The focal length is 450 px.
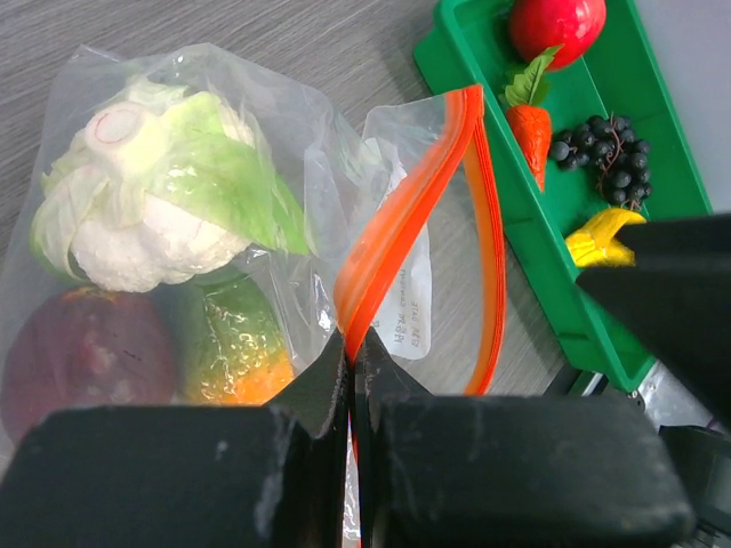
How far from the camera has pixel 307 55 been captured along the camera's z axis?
13.27 inches

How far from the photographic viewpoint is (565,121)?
47.0 cm

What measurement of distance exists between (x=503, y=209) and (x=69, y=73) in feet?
1.09

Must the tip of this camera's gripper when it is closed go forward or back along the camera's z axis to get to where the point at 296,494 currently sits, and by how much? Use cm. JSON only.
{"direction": "back", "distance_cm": 10.9}

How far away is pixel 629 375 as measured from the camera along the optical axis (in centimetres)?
41.2

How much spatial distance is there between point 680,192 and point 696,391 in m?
0.43

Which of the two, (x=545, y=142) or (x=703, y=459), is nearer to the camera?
(x=703, y=459)

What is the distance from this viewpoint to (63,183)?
192 mm

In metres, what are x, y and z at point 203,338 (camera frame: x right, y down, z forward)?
(-0.087, 0.033, 0.240)

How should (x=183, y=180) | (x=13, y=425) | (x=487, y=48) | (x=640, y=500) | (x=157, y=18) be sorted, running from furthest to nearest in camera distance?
1. (x=487, y=48)
2. (x=157, y=18)
3. (x=13, y=425)
4. (x=183, y=180)
5. (x=640, y=500)

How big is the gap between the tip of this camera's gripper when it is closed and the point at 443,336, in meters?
0.25

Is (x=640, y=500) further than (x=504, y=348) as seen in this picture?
No

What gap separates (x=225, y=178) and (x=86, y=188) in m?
0.06

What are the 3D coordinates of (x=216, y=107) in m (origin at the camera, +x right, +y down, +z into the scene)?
(-0.072, -0.081, 0.214)

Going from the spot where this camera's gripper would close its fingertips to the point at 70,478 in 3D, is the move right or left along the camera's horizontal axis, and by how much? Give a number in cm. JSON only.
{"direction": "left", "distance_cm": 1.7}

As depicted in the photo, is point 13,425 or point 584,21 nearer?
point 13,425

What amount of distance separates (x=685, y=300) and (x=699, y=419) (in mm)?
538

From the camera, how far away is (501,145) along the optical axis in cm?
35.0

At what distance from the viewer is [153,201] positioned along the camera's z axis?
194 mm

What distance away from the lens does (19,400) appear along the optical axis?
0.776 feet

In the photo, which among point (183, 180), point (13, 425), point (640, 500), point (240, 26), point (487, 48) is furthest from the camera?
point (487, 48)

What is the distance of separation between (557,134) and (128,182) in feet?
1.37

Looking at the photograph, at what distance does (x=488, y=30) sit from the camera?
0.42m

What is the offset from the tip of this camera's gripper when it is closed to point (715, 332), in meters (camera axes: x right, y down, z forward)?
(0.122, 0.001, 0.002)

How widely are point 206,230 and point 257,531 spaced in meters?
0.19

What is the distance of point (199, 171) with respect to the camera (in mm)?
204

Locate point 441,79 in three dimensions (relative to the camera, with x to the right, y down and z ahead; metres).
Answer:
(0.062, -0.162, 0.367)
